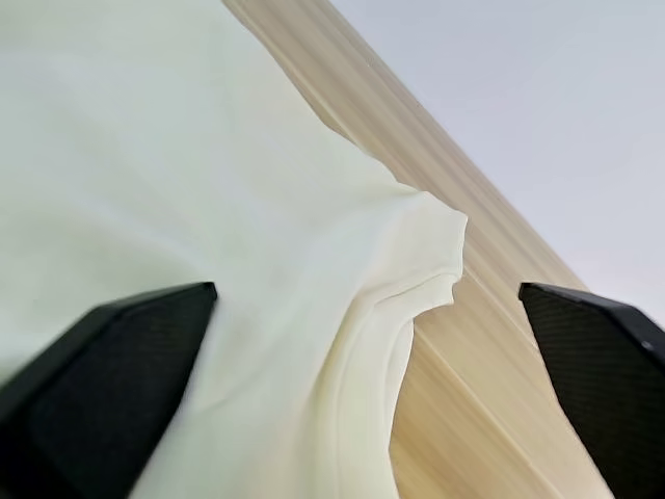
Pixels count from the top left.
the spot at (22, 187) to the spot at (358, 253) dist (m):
0.13
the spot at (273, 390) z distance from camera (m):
0.09
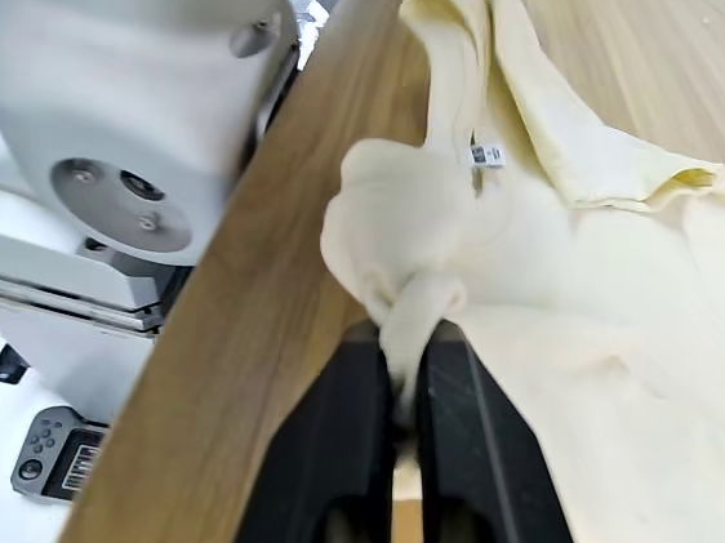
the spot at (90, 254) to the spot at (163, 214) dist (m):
0.06
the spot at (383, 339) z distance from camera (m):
0.07
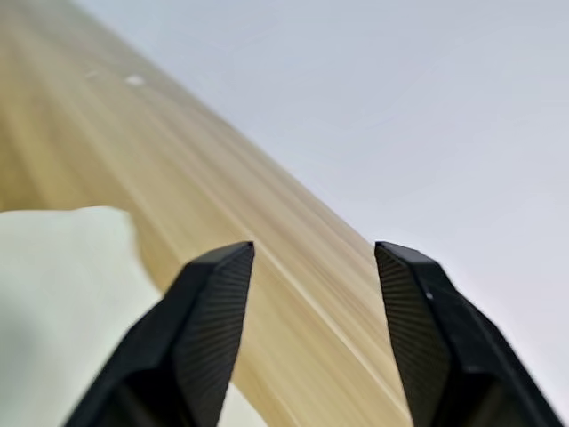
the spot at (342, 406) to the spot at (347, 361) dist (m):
0.06
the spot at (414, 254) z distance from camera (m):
0.08
